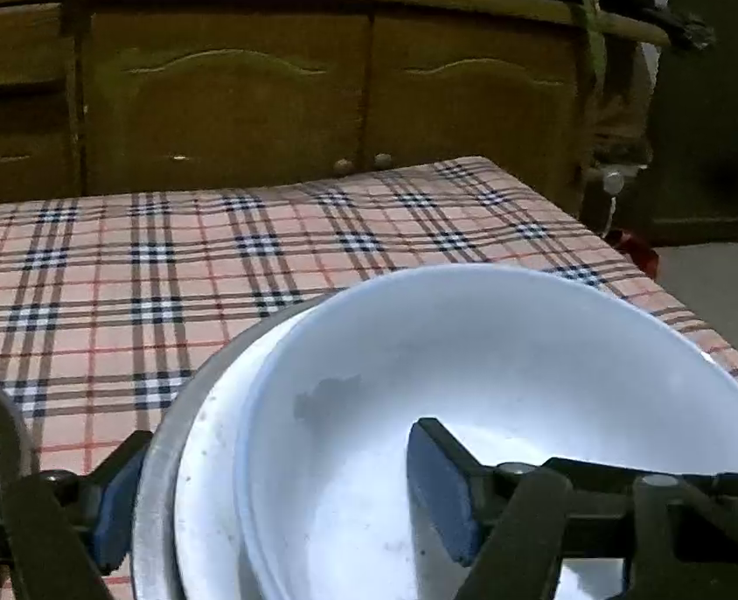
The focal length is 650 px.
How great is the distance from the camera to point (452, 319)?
16.1 cm

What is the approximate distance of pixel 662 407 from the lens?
0.538ft

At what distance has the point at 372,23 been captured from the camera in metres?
0.800

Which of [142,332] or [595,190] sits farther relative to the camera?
[595,190]

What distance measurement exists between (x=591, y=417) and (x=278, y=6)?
72.7 centimetres

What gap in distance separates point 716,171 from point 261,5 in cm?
154.8

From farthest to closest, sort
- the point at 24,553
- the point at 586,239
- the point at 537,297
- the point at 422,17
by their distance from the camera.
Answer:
the point at 422,17, the point at 586,239, the point at 537,297, the point at 24,553

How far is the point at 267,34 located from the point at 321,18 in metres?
0.073

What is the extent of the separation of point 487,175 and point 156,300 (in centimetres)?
49.5

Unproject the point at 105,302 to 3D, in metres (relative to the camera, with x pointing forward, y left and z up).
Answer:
(0.491, 0.209, -0.002)

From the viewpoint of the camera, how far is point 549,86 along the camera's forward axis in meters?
0.915

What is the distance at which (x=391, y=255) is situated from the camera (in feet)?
2.044

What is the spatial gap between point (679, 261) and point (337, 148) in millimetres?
1325

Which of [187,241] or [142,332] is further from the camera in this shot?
[187,241]

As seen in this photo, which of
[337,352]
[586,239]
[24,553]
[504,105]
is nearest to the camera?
[24,553]

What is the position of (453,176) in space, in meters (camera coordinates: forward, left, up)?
(0.842, -0.112, 0.161)

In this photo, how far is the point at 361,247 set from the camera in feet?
2.055

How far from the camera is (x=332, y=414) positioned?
0.461ft

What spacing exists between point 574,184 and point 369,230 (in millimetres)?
503

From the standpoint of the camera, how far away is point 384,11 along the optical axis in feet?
2.616

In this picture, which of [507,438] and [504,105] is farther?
[504,105]

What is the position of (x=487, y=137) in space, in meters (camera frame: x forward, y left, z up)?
(0.926, -0.176, 0.235)

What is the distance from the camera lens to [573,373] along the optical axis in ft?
0.560
